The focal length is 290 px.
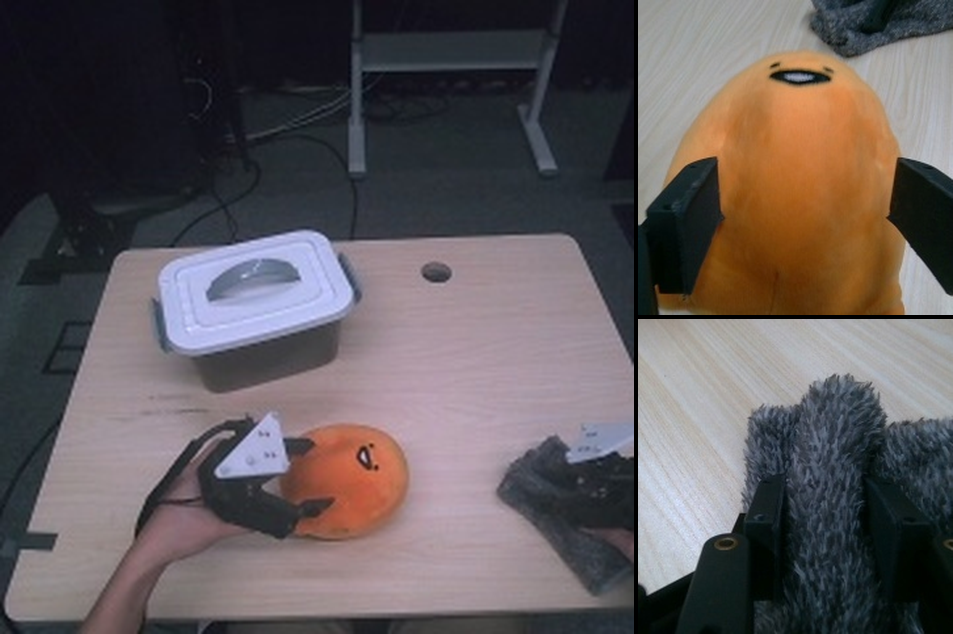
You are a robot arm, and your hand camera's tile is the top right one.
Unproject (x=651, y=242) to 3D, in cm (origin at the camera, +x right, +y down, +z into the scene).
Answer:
(-3.4, 2.0, 6.5)

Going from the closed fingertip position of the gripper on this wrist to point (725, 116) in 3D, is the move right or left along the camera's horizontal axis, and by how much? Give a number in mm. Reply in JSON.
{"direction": "left", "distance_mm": 36}

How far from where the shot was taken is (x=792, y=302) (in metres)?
0.101

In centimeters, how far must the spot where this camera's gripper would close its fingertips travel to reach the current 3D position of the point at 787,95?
3.9

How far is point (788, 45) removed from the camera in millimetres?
324

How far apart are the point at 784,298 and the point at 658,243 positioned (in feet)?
0.181

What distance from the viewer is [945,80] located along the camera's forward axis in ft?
0.898

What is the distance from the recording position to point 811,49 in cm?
31.6

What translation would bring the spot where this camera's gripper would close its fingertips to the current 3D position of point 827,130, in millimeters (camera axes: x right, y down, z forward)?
(9, -18, 0)

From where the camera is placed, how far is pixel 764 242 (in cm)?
9.9

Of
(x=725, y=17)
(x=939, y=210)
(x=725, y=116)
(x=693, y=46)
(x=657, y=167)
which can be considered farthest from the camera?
(x=725, y=17)

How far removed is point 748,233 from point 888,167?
76mm

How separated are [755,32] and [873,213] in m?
0.298

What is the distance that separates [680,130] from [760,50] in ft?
0.438

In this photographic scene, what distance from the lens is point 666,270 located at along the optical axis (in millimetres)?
67

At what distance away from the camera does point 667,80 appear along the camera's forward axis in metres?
0.303

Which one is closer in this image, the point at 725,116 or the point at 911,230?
the point at 911,230

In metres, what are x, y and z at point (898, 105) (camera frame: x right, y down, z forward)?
(0.091, -0.046, 0.259)

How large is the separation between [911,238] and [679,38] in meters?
0.361

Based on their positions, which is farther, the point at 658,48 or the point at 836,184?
the point at 658,48

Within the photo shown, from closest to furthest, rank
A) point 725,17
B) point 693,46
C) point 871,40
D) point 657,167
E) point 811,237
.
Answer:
point 811,237 → point 657,167 → point 871,40 → point 693,46 → point 725,17

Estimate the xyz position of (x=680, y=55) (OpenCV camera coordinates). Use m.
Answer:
(-0.136, -0.120, 0.328)

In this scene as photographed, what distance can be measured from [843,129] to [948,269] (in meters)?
0.072

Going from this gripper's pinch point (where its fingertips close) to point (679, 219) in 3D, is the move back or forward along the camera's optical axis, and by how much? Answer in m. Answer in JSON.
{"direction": "back", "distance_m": 0.049}

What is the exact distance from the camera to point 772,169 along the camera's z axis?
100 mm

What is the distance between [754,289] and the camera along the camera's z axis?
0.103 metres

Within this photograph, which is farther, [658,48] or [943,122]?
[658,48]
